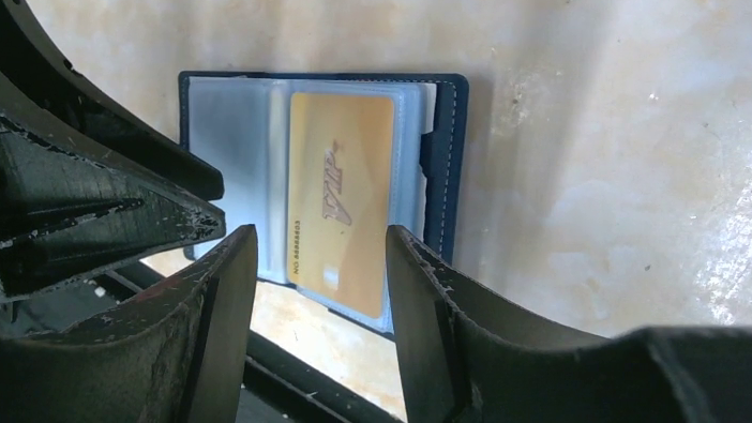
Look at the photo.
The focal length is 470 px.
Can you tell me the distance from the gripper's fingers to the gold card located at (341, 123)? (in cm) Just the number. 5.1
